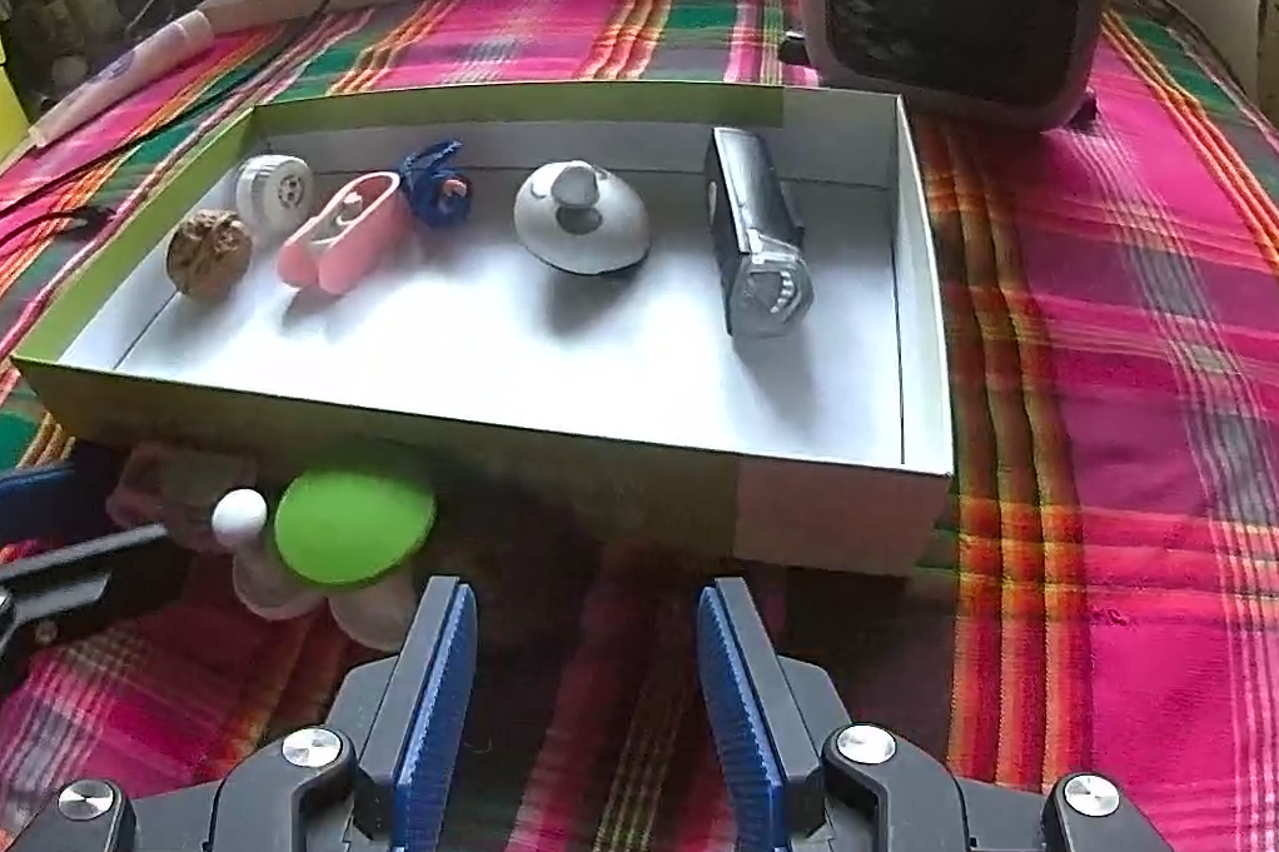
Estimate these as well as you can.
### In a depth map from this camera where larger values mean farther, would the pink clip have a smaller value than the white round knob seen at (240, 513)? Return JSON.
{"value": "no"}

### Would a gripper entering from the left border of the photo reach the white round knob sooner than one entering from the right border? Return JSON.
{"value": "yes"}

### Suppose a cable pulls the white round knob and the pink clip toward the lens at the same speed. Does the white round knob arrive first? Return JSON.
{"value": "yes"}

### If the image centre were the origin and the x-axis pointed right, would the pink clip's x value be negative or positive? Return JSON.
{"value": "negative"}

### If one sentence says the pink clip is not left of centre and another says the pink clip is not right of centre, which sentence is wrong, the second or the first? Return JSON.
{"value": "the first"}

